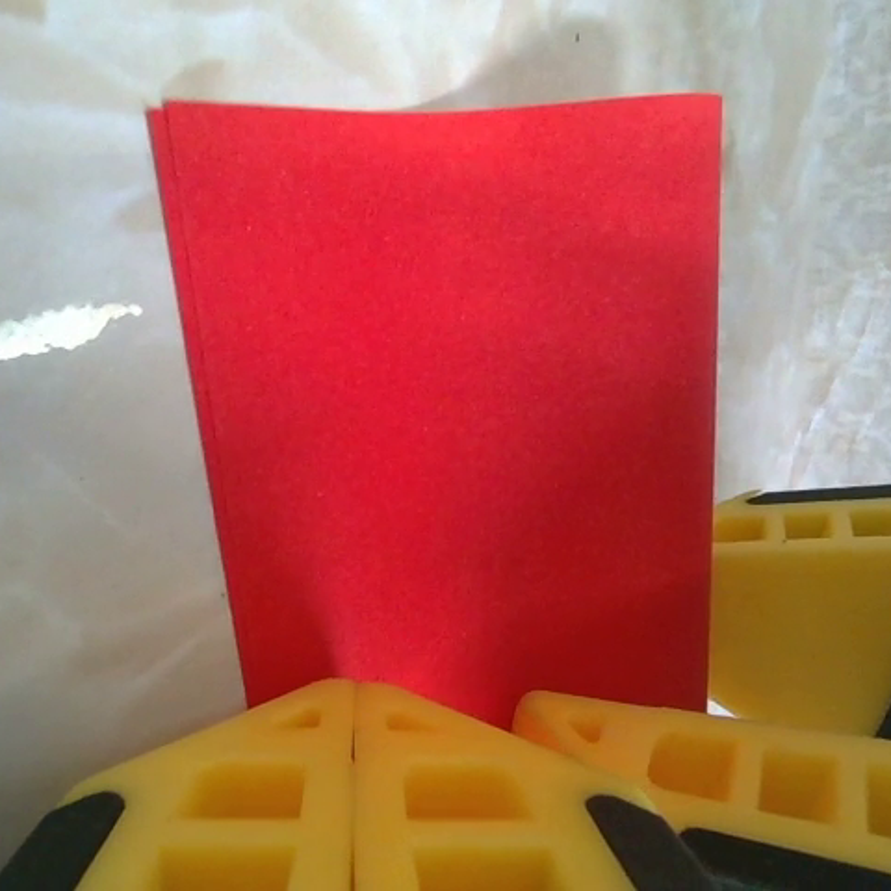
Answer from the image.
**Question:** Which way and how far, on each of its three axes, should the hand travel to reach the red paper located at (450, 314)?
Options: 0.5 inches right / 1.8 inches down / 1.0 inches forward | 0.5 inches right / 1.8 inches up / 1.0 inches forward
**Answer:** 0.5 inches right / 1.8 inches up / 1.0 inches forward

